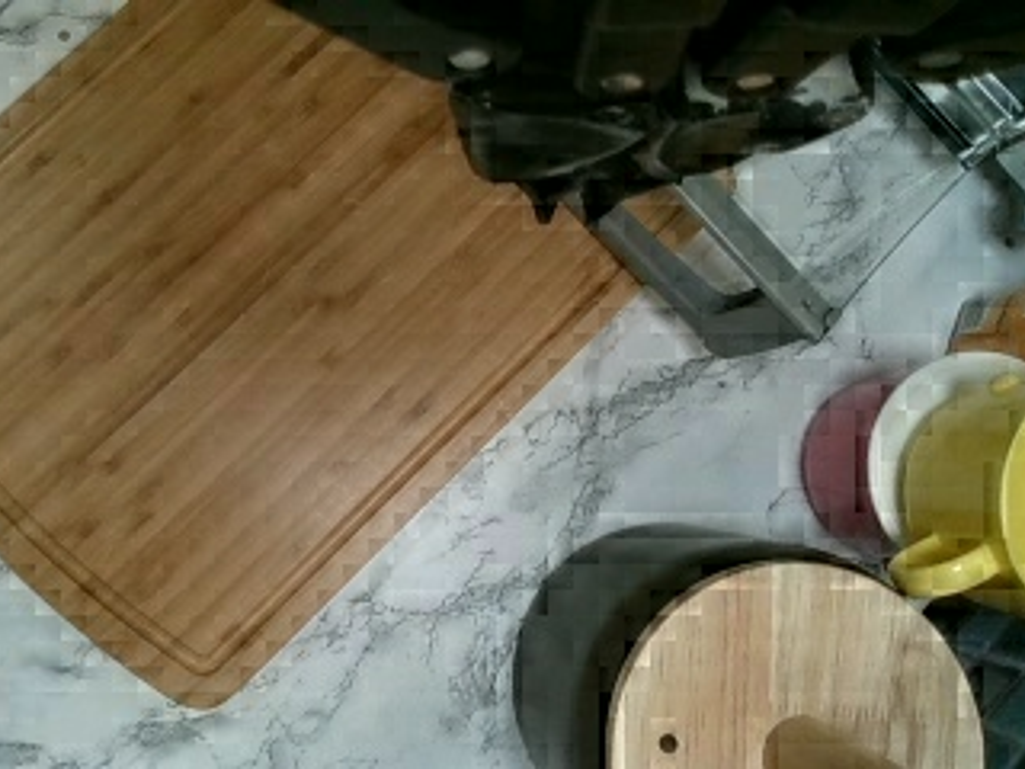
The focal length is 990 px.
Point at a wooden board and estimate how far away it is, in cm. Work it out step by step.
Position in the image: (216, 338)
Endpoints: (9, 110), (413, 514)
Span in pixels = √((413 - 9)² + (514 - 110)²) = 571 px
Actual span ≈ 29.4 cm
Depth = focal length × actual span / span in pixels = 990 × 29.4 / 571 = 51.0 cm
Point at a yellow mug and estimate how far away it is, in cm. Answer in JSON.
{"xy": [981, 495], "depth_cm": 38.2}
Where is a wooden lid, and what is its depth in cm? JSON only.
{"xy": [789, 674], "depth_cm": 37.0}
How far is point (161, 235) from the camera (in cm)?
50.9
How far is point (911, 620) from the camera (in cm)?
37.0
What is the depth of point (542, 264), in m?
0.52
